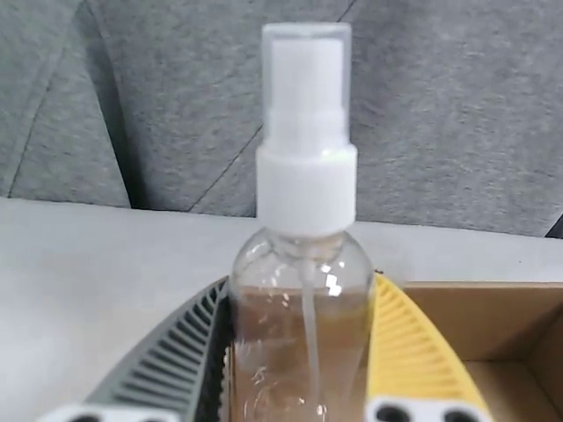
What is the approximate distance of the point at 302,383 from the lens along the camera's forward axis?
112 millimetres

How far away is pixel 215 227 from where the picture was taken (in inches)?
10.59

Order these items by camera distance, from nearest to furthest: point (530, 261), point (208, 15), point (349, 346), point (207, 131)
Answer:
1. point (349, 346)
2. point (208, 15)
3. point (207, 131)
4. point (530, 261)

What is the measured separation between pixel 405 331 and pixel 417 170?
0.174 m

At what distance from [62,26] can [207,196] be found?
12.5 cm

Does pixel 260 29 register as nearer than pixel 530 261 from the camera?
Yes

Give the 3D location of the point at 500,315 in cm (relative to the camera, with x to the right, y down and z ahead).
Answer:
(10.1, 4.8, 18.5)

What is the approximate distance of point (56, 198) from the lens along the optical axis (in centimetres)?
26.6

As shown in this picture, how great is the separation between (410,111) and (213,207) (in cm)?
14.2

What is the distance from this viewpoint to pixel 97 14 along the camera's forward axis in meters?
0.214

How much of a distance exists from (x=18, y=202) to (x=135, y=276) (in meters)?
0.107

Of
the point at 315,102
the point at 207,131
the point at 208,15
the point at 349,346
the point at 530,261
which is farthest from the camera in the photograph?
the point at 530,261

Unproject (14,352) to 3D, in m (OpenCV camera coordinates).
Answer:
(-0.119, 0.062, 0.175)

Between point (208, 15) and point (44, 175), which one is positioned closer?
point (208, 15)

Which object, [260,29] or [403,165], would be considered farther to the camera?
[403,165]

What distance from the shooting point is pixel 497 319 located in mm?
187

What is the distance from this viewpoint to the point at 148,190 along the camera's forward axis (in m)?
0.281

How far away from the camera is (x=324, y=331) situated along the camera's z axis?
10.4 cm

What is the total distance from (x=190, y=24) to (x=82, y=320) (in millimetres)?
159

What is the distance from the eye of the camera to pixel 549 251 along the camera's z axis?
302 mm

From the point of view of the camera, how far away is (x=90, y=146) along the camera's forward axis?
247mm

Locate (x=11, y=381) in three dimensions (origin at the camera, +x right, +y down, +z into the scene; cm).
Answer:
(-11.3, 7.0, 16.5)

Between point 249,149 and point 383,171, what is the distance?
8.7 centimetres
